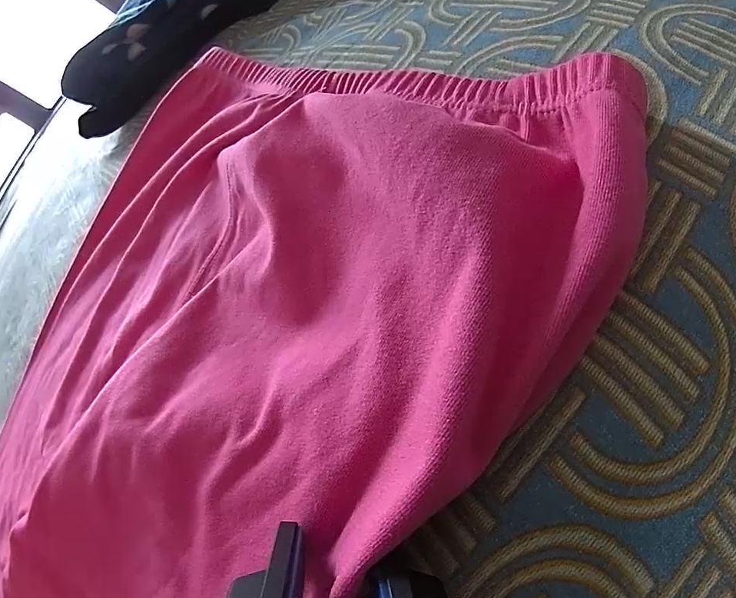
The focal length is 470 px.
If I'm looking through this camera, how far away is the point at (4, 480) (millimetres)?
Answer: 282 mm
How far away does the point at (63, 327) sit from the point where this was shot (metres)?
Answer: 0.302 m
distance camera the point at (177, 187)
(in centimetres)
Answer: 24.9 cm
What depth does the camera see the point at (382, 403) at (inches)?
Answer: 4.5 in
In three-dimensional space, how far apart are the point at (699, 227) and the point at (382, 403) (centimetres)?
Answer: 9.9 cm
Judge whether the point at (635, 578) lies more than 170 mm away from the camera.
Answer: no
